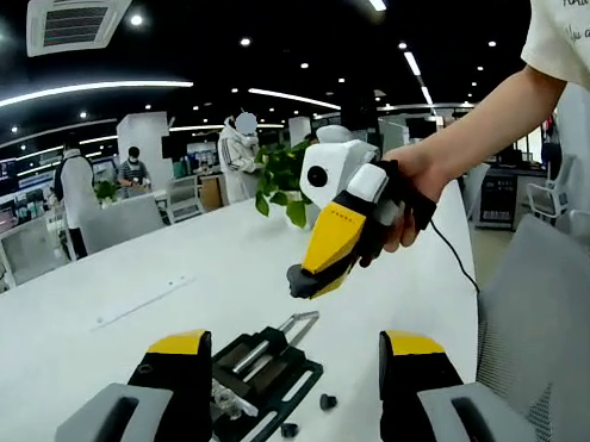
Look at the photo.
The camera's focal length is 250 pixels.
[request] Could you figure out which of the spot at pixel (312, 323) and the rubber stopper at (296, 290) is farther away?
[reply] The spot at pixel (312, 323)
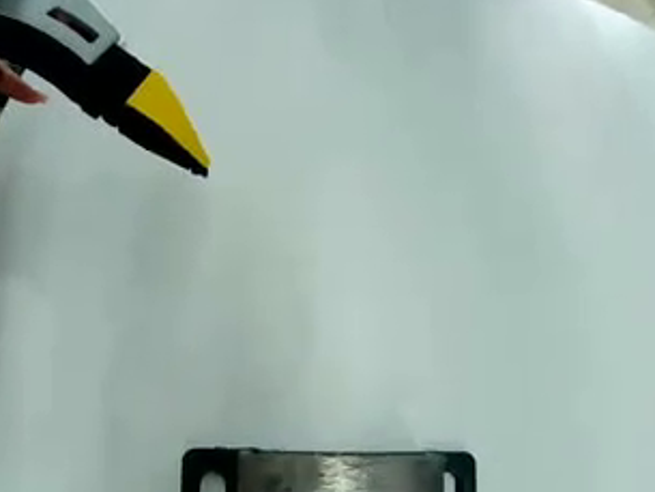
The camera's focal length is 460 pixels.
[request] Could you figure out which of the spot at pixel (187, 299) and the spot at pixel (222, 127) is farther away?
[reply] The spot at pixel (222, 127)
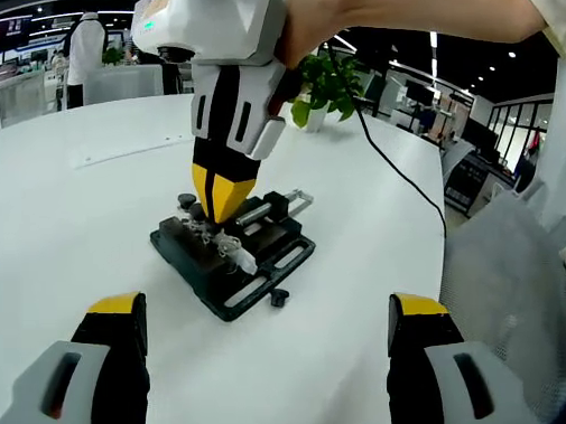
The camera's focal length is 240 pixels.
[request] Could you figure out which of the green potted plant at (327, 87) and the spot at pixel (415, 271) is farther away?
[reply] The green potted plant at (327, 87)
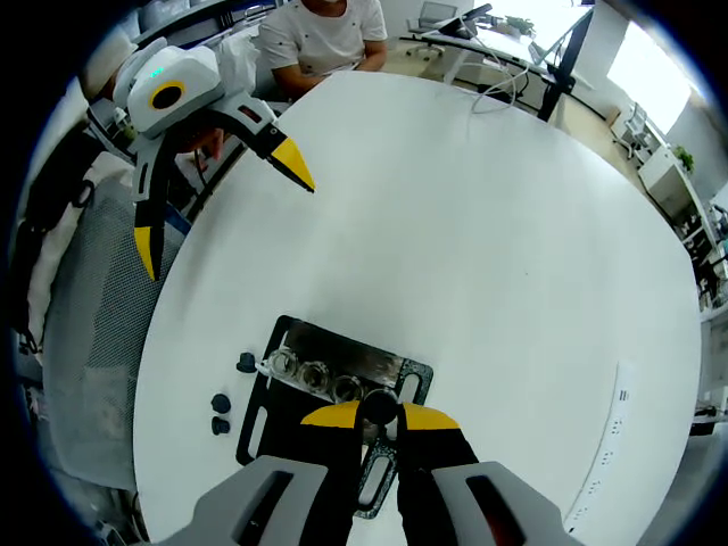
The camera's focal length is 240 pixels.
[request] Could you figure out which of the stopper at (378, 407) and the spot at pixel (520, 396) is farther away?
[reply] The spot at pixel (520, 396)
